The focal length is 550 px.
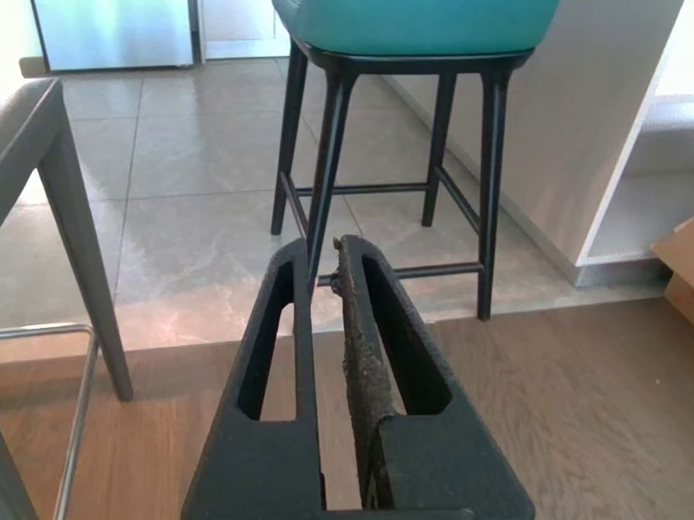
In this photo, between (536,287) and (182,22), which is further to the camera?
(182,22)

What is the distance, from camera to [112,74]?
2.279 m

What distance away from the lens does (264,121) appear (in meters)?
1.965

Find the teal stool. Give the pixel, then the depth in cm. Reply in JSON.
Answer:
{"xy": [417, 4], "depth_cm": 77.3}

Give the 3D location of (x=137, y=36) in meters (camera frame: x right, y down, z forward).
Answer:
(-0.873, -0.934, 2.255)

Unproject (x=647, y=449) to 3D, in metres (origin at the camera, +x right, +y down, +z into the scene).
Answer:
(0.492, 0.314, 0.972)

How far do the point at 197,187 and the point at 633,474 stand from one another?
1.216 meters

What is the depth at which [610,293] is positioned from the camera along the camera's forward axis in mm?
1310

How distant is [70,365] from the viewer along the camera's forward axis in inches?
39.33

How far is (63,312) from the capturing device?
1.110 m

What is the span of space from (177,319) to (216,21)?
174.6cm

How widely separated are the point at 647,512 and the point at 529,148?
780mm

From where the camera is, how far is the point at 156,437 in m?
0.896

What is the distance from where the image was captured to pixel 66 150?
0.619m

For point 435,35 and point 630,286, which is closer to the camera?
point 435,35

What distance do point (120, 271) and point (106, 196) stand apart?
0.363 m

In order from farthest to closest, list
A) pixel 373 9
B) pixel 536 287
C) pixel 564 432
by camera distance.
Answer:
pixel 536 287 → pixel 564 432 → pixel 373 9

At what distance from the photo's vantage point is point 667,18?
939 millimetres
